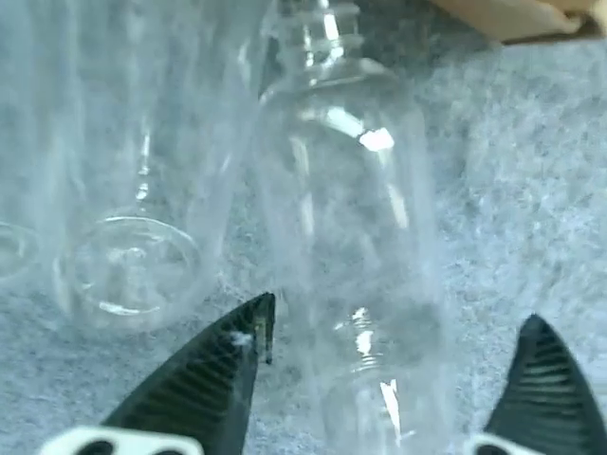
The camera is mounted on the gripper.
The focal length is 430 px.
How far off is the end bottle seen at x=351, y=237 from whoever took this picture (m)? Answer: 0.129 m
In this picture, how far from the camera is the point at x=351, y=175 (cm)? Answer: 12.3 cm
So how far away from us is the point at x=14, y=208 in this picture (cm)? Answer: 12.8 cm
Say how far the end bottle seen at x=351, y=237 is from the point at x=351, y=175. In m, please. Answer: 0.019 m
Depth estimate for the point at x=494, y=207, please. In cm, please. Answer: 12.4 cm
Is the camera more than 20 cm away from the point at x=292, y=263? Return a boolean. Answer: false
